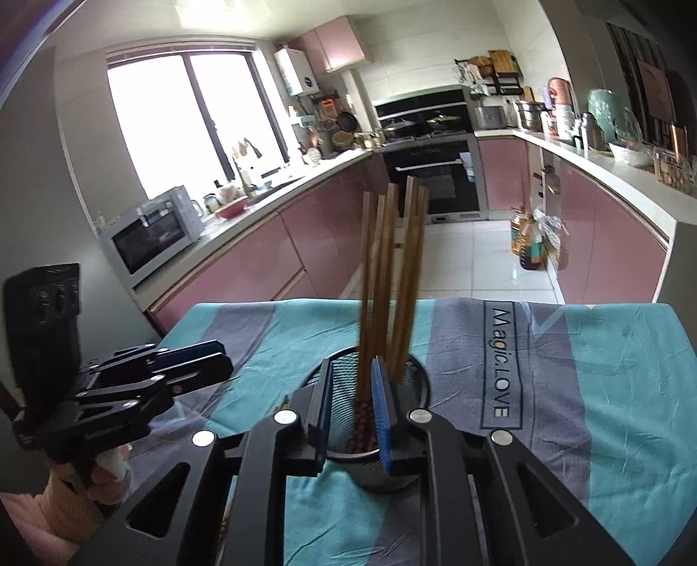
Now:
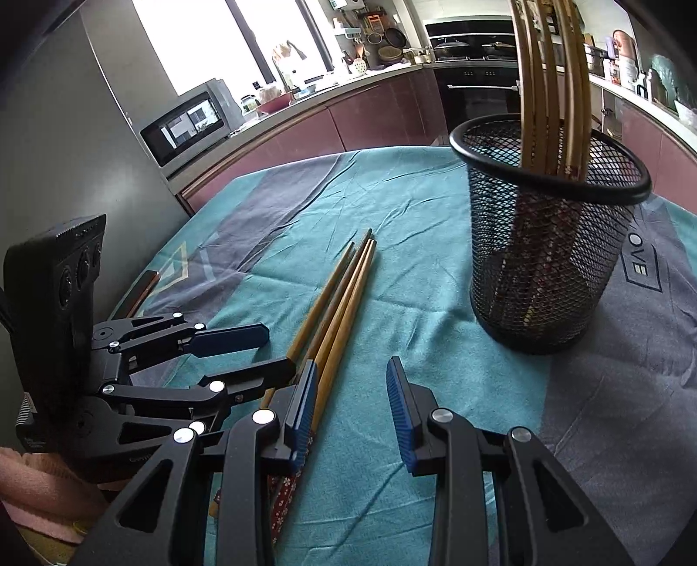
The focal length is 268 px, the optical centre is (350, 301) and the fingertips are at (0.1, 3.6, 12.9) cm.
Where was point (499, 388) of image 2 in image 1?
[352, 514]
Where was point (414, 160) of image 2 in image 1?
[328, 317]
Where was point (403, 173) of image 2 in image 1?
[317, 331]
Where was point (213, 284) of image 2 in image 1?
[185, 423]
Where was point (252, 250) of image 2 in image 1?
[210, 398]
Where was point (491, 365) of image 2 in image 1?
[349, 500]
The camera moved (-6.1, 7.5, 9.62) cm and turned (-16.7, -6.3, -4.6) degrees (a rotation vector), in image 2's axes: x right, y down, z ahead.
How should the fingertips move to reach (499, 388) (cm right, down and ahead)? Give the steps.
In image 1: (352, 514)
Lens distortion: too large to triangulate
Depth ≈ 11.1 cm
Right of the camera ≈ 7.2 cm
Down from the camera ≈ 4.2 cm
From the fingertips = (right, down, depth) - fingertips = (7.2, 4.2, 11.1) - (0.1, 3.6, 12.9) = (7.1, 0.6, -1.8) cm
Would closing now pinch that exact spot? no
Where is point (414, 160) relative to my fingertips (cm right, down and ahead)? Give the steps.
In image 1: (328, 317)
Lens distortion: too large to triangulate
Depth ≈ 27.6 cm
Right of the camera ≈ 7.5 cm
Down from the camera ≈ -16.4 cm
From the fingertips = (right, down, depth) - fingertips = (7.5, -16.4, 27.6) - (0.1, 3.6, 12.9) = (7.4, -20.0, 14.7) cm
Would closing now pinch that exact spot? no
